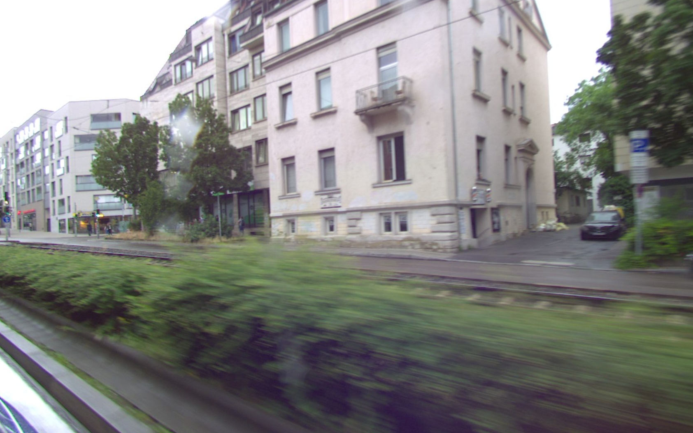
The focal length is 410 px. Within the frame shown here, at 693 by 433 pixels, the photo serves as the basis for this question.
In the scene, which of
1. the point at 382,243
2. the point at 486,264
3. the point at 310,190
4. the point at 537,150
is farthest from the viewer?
the point at 537,150

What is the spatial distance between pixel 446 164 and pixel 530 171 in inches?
450

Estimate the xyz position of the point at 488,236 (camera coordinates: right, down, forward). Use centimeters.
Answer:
(733, 101, 2127)

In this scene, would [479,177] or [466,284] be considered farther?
[479,177]

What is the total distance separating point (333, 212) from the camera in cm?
2210

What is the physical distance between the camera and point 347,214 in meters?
21.3

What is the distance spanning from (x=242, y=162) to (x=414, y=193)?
1402 cm

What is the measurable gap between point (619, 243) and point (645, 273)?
816cm

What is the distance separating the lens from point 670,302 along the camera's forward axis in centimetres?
734

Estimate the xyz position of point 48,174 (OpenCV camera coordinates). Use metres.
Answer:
(-48.29, -6.65, 65.81)

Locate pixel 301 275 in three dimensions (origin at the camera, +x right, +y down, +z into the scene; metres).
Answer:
(-1.30, 1.68, 11.95)

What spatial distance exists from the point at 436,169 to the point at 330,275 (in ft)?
27.8

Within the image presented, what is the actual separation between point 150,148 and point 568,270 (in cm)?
3362

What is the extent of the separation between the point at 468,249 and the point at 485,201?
131 inches

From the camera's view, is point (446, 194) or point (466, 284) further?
point (446, 194)

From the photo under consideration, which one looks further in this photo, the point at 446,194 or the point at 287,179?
the point at 287,179

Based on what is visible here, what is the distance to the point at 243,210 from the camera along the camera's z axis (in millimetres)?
34120

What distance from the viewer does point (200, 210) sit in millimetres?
33379

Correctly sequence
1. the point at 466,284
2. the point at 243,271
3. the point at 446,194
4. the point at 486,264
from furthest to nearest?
1. the point at 446,194
2. the point at 486,264
3. the point at 243,271
4. the point at 466,284

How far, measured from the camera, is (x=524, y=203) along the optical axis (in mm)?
25199

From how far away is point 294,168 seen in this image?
82.1 feet

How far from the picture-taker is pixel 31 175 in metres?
73.1

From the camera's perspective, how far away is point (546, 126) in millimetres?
30845
